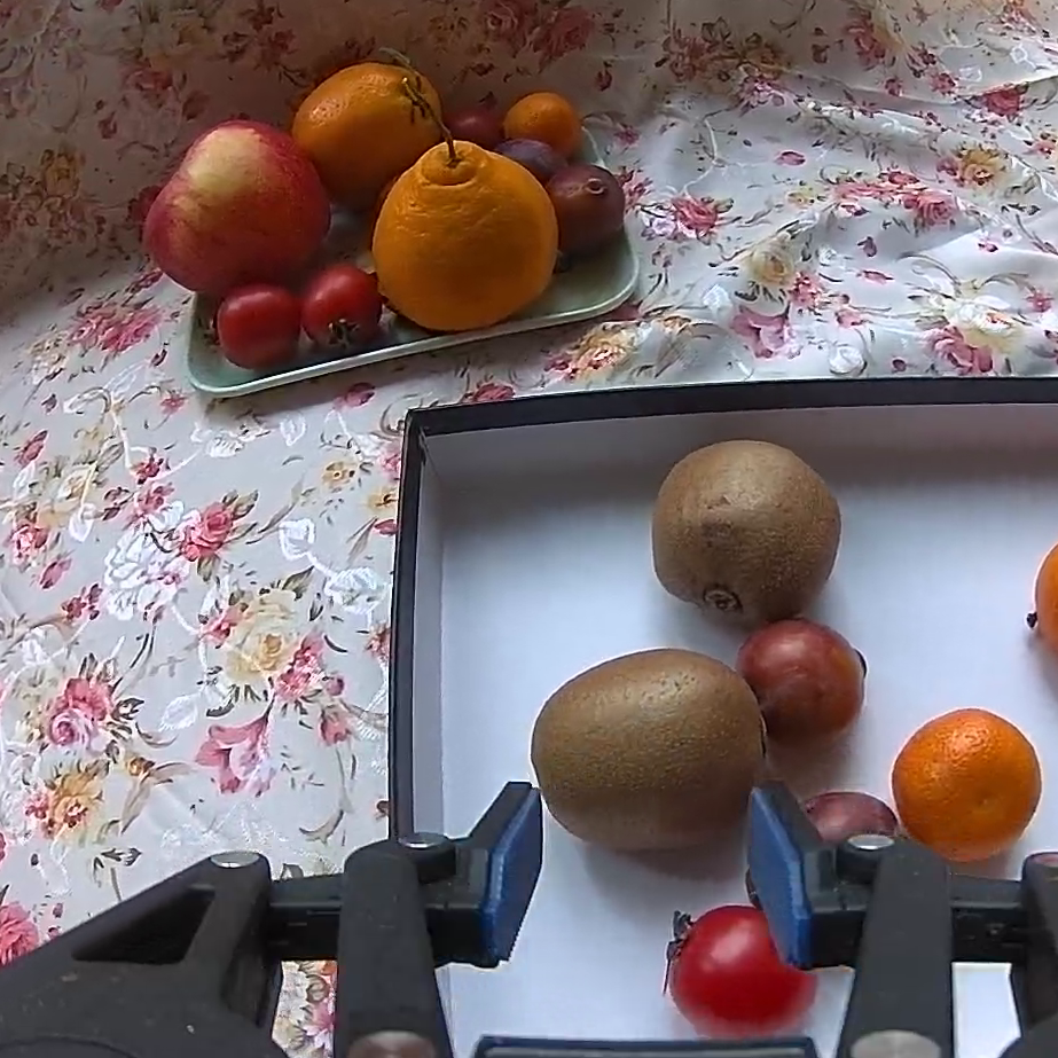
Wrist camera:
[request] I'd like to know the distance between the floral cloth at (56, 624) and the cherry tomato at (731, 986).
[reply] I'd say 25.6cm.
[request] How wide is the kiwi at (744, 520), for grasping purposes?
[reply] About 5.1cm.
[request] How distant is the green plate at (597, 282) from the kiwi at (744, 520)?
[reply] The distance is about 15.2cm.
